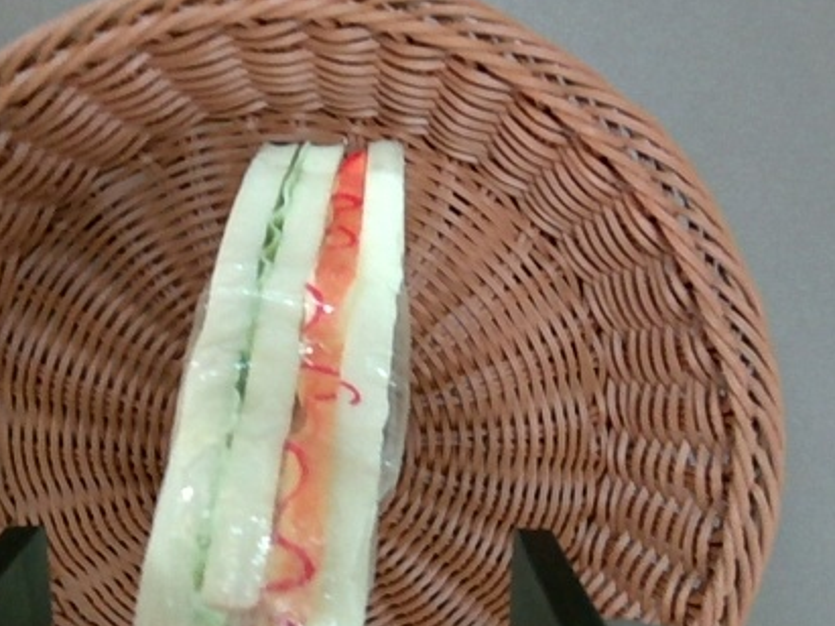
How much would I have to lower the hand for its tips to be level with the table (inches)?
I'd estimate 4.9 in.
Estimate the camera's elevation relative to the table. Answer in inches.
It's 10.9 in up.
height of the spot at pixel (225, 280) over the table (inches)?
It's 2.7 in up.
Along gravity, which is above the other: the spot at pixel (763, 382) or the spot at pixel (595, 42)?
The spot at pixel (763, 382) is higher.
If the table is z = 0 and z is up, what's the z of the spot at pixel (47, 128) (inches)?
Its height is 1.6 in.
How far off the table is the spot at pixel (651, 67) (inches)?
It's 0.0 in up.
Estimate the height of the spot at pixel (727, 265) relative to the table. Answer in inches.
It's 2.3 in up.
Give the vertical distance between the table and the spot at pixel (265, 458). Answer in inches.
It's 4.2 in up.
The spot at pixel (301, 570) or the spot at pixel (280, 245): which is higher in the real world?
It's the spot at pixel (301, 570).
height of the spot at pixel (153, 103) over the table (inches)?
Its height is 1.1 in.
